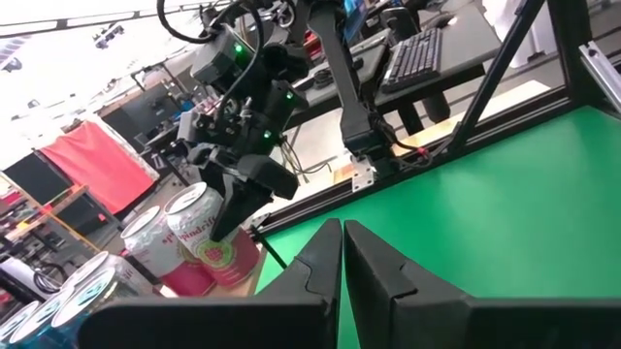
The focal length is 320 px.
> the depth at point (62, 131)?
432.2 centimetres
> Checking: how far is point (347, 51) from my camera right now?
60.2 centimetres
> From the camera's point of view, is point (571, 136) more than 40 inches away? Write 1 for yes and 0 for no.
0
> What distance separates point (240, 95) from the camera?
36.6 centimetres
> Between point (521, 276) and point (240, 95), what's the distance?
39.3 centimetres
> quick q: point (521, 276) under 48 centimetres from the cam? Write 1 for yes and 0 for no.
1
